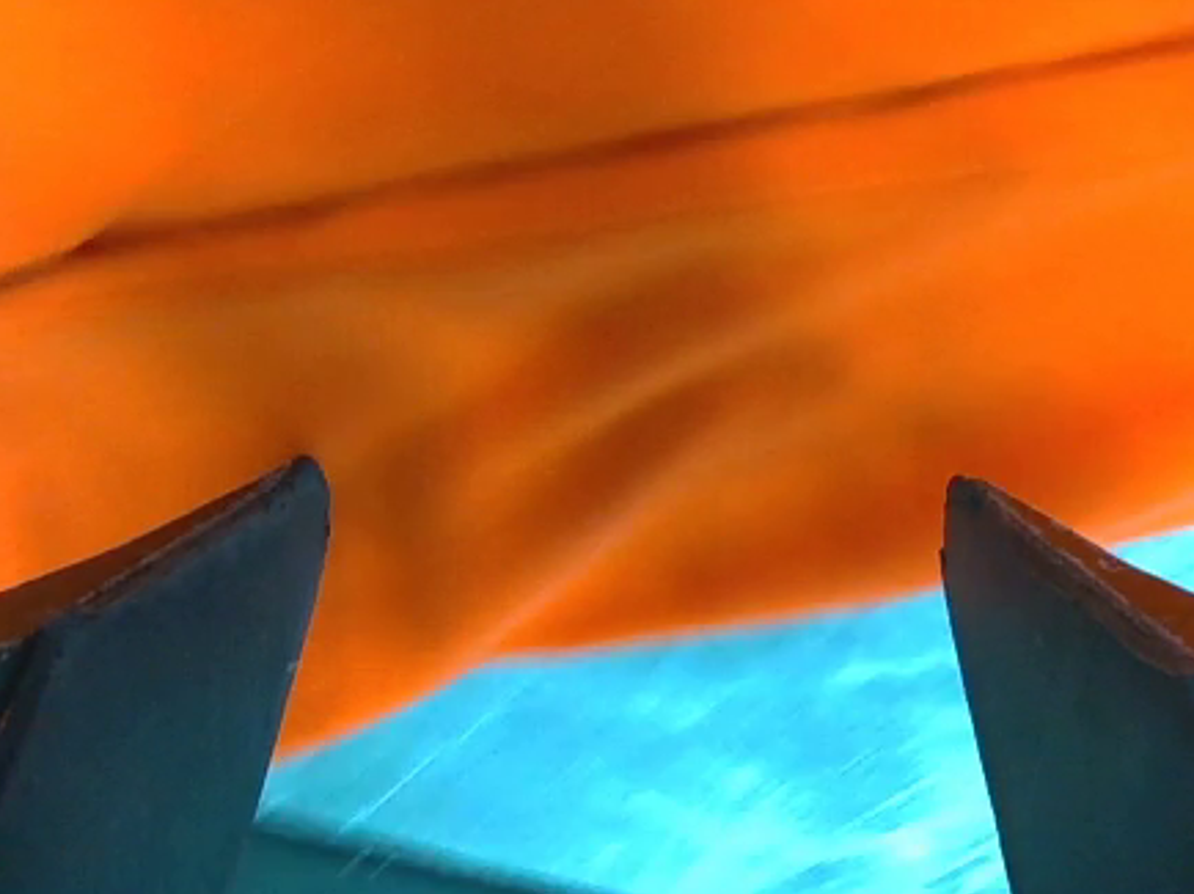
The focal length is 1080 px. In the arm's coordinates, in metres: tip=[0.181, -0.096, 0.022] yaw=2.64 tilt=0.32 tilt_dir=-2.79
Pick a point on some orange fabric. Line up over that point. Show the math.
Orange fabric: at (678, 59)
Going straight down, the gripper lands at: (611, 423)
Offset right in the image ≈ 0.011 m
Offset up in the image ≈ 0.055 m
Image right, in the arm's axes = (cos(yaw), sin(yaw)) = (cos(2.64), sin(2.64)) = (-0.877, 0.481)
Image up, in the arm's axes = (-sin(yaw), cos(yaw)) = (-0.481, -0.877)
Move = offset right * image right + offset up * image up = 0.011 * (-0.877, 0.481) + 0.055 * (-0.481, -0.877) = (-0.036, -0.043) m
Target = tip + move = (0.181, -0.096) + (-0.036, -0.043) = (0.145, -0.139) m
Distance to move = sqrt((-0.036)^2 + (-0.043)^2) = 0.056 m
Lined up already (within 0.02 m)? 0.056 >= 0.02, so no
